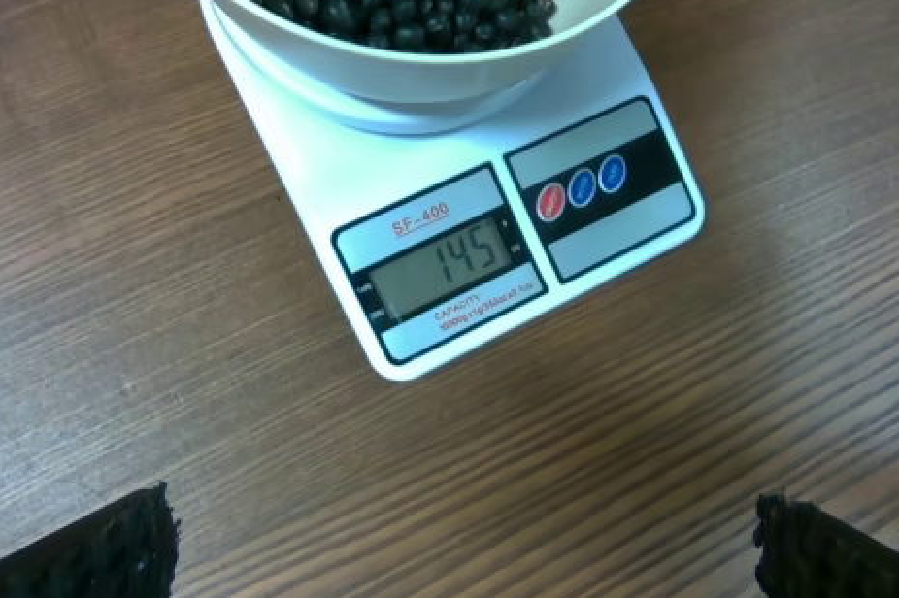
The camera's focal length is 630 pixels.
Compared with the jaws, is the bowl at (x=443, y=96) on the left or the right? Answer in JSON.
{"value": "left"}

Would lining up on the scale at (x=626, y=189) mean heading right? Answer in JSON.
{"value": true}

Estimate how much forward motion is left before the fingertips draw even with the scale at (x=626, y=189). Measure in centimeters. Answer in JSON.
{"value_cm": 17.9}

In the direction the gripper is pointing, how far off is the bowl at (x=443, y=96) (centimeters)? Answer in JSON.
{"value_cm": 12.8}

